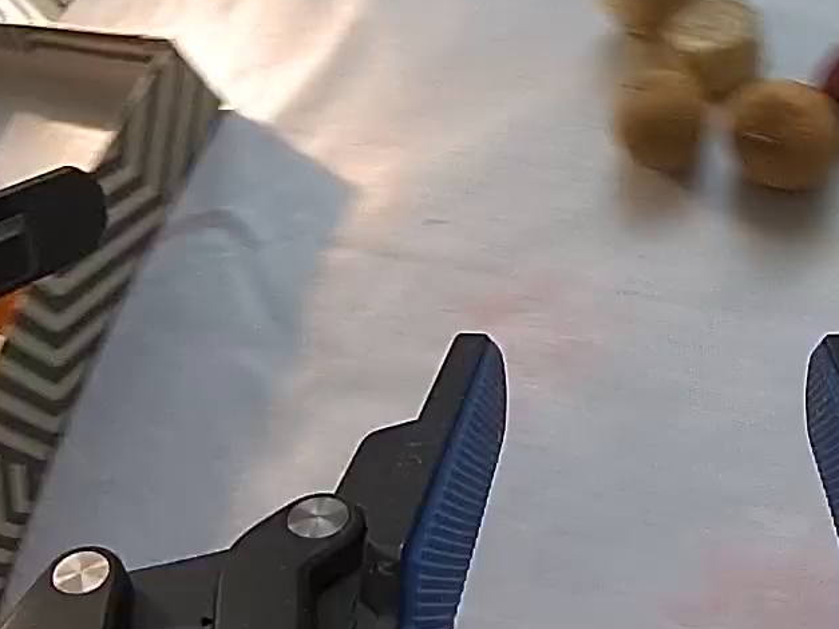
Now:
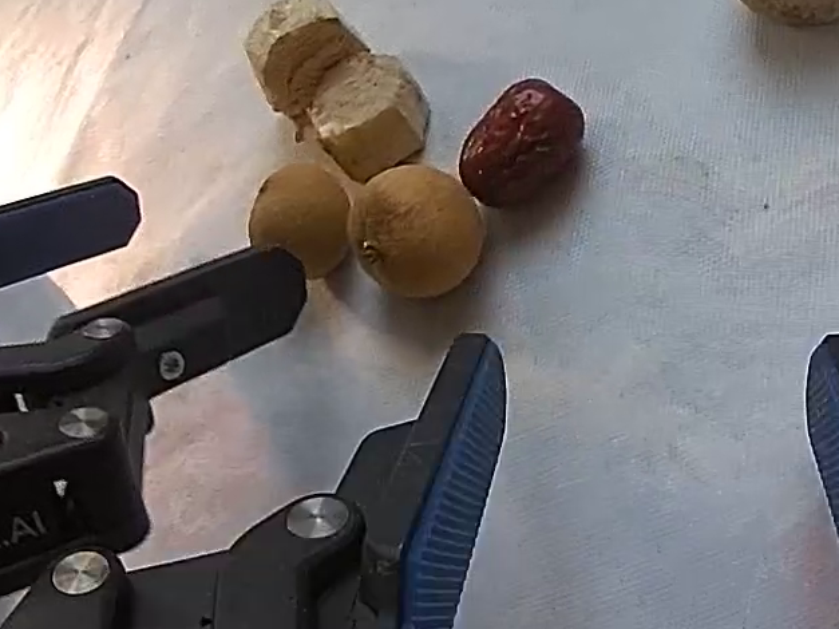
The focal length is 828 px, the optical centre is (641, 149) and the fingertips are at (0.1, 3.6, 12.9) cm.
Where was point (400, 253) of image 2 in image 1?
[797, 145]
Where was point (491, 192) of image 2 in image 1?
out of view
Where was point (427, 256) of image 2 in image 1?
[815, 150]
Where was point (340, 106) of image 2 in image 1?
[699, 28]
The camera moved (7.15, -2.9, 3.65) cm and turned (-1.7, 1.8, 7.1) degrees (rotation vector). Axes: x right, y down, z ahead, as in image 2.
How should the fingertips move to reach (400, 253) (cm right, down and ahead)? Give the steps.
Match in image 1: (797, 145)
Lens distortion: small
Corrected for the turn = (797, 145) rotated by (1.7, -1.8, -7.1) degrees = (767, 103)
Disparity in x = 767 - 400 = 367 px
Pixels from centre = 767 - 641 = 126 px
Depth = (focal length * move right - pixels from centre * move ahead) / disparity = (828 * 7.15 - 126 * 3.65) / 367 = (5920.2 - 459.9) / 367 = 5460.3 / 367 = 14.9 cm
Right of the camera ≈ -4.5 cm
Down from the camera ≈ 1.9 cm
Offset = (right, down, depth) - fingertips = (-4.5, 1.9, 14.9) - (0.1, 3.6, 12.9) = (-4.6, -1.7, 2.0) cm
Would closing now pinch that exact spot? no
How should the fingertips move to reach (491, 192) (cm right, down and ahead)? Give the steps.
Match in image 1: out of view, so can't triangulate
Depth by eye ≈ 16.3 cm
Right of the camera = (x - centre x) * depth / focal length = (491 - 641) * 16.3 / 828 = -3.0 cm
Down from the camera = (y - centre y) * depth / focal length = (192 - 149) * 16.3 / 828 = 0.8 cm
Offset = (right, down, depth) - fingertips = (-3.0, 0.8, 16.3) - (0.1, 3.6, 12.9) = (-3.1, -2.8, 3.4) cm
Would closing now pinch that exact spot? no
